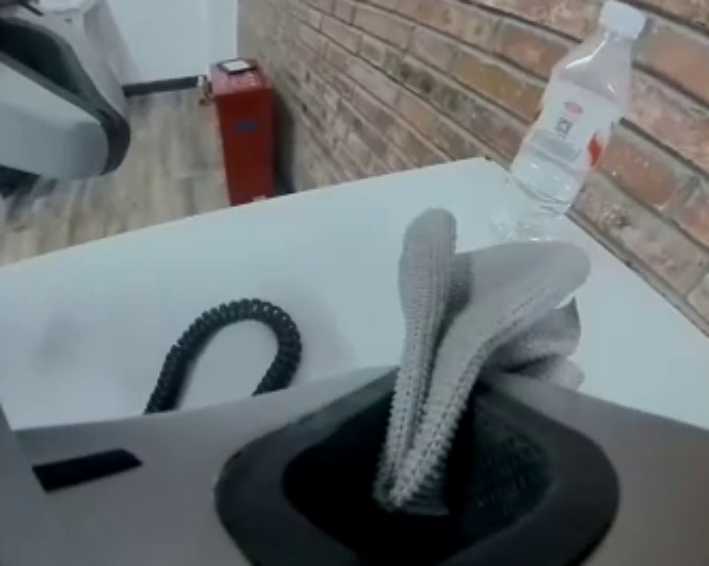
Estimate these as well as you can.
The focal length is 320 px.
Question: How far is the surface at [165, 209] from where the picture was taken? Answer in a sentence.
Answer: Relative to the camera, the surface at [165, 209] sits at a depth of 1396 millimetres.

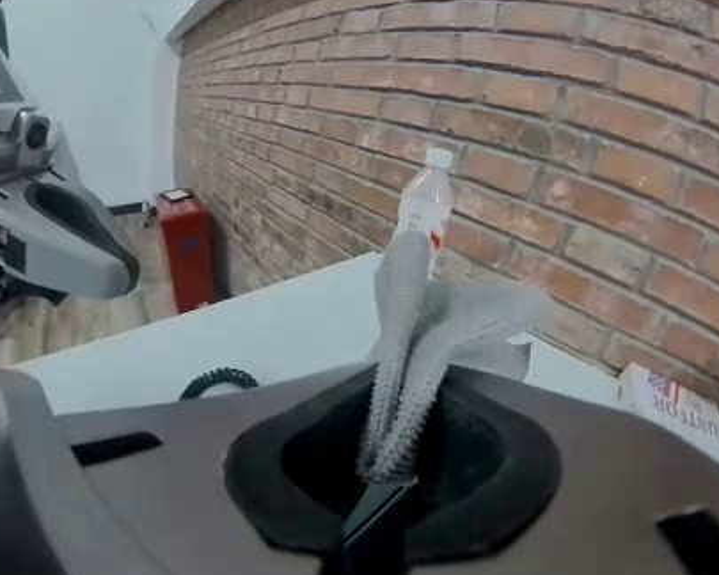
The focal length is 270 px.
Question: How far is the surface at [242, 192] from where the picture was taken? Answer in a sentence.
Answer: Relative to the camera, the surface at [242, 192] sits at a depth of 952 millimetres.

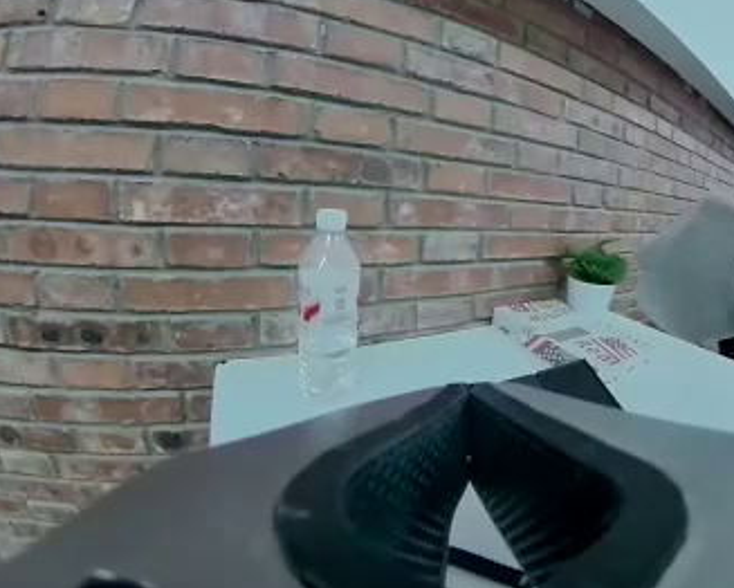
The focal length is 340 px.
Question: How far is the surface at [723, 126] from where the picture was taken? Answer in a sentence.
Answer: Relative to the camera, the surface at [723, 126] sits at a depth of 790 millimetres.

